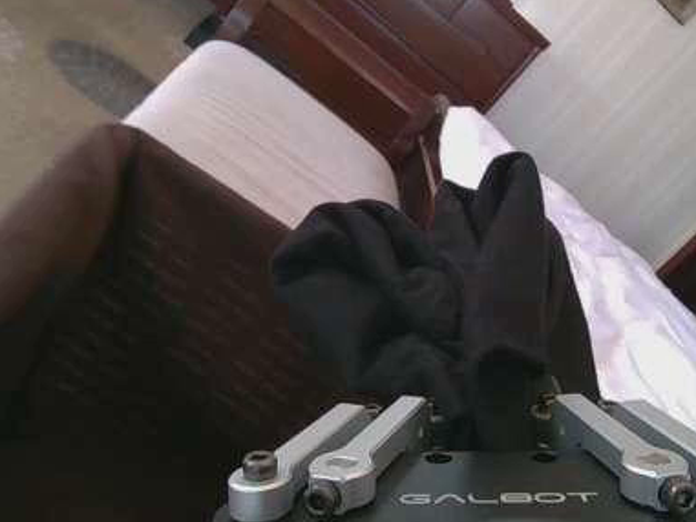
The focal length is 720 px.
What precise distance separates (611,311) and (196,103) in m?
0.712

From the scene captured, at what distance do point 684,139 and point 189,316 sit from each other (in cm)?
373.4

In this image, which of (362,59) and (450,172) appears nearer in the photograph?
(450,172)

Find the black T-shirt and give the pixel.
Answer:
(444, 280)

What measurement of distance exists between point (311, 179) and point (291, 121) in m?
0.204

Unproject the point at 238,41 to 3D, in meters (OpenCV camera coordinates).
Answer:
(-0.222, -0.453, 1.497)

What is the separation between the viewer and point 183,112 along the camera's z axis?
1063mm

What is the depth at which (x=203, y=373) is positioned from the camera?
448 millimetres

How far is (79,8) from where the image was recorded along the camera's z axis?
2227 millimetres

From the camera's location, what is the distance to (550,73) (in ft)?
11.347

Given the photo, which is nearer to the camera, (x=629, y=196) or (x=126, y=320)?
(x=126, y=320)

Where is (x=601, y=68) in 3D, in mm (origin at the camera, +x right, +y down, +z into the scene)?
(1267, -964, 3441)

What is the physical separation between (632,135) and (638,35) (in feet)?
1.711

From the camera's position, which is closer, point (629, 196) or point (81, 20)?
point (81, 20)

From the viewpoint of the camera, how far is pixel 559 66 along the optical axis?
3442 millimetres

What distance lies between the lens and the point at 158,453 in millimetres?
464

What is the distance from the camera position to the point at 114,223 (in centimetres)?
38.9

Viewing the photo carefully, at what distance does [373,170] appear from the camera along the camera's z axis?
4.649ft
